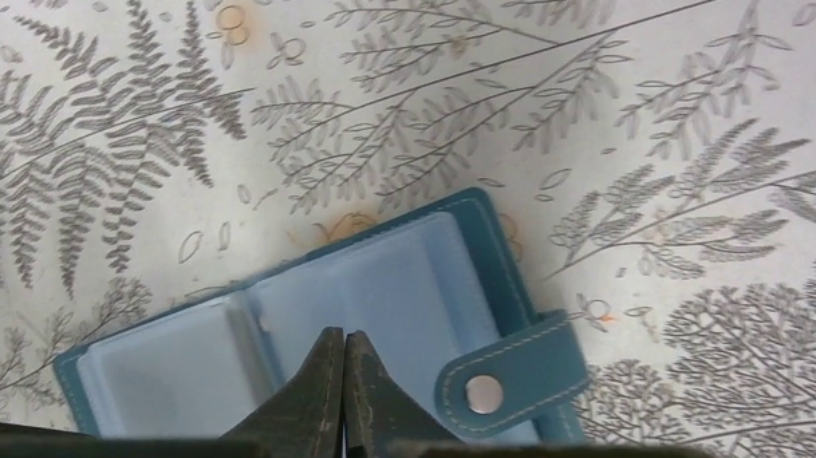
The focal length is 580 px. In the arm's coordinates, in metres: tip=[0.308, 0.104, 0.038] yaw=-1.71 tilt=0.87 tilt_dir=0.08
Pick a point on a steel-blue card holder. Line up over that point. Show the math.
Steel-blue card holder: at (416, 283)
Going straight down, the gripper lands at: (373, 327)
Offset right in the picture ≈ 0.013 m
Offset up in the picture ≈ 0.014 m
Picture right, in the arm's axes = (cos(yaw), sin(yaw)) = (cos(-1.71), sin(-1.71)) = (-0.139, -0.990)
Picture up, in the arm's axes = (-sin(yaw), cos(yaw)) = (0.990, -0.139)
Move = offset right × picture right + offset up × picture up = 0.013 × (-0.139, -0.990) + 0.014 × (0.990, -0.139) = (0.012, -0.015) m
Goal = tip + move = (0.308, 0.104) + (0.012, -0.015) = (0.320, 0.089) m
Length of the move = √(0.012² + (-0.015)²) = 0.019 m
Lined up already (within 0.02 m)? 0.019 < 0.02, so yes
